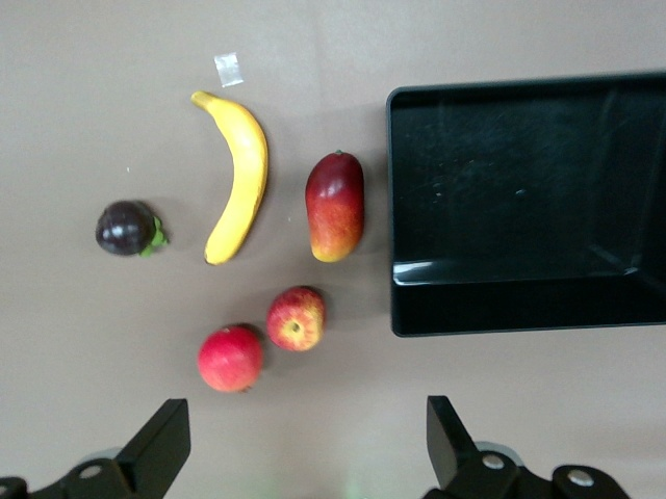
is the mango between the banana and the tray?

yes, it is

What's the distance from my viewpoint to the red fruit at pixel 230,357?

475 mm

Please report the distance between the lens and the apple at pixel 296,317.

455 mm

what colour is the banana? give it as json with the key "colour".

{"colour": "yellow"}

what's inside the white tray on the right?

the tray on the right is black, not white, and it's empty.

